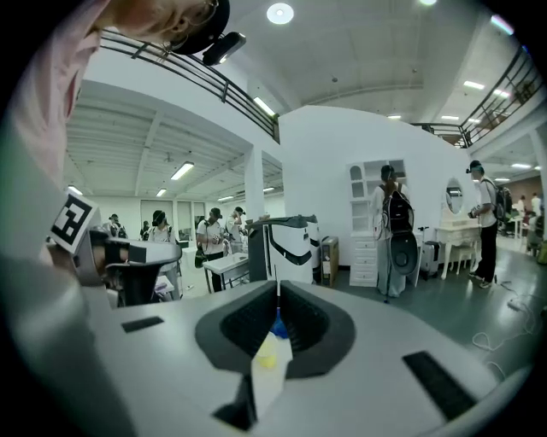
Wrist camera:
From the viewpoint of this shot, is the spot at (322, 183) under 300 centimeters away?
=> Yes
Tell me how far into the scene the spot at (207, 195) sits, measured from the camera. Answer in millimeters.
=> Somewhere near 5500 millimeters.
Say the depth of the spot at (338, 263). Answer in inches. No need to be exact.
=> Roughly 83 inches from the viewpoint.
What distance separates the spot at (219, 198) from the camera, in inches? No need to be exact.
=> I'd estimate 217 inches.
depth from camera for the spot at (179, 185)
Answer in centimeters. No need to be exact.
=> 395 centimeters, roughly.
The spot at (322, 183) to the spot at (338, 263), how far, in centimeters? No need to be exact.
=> Close to 147 centimeters.
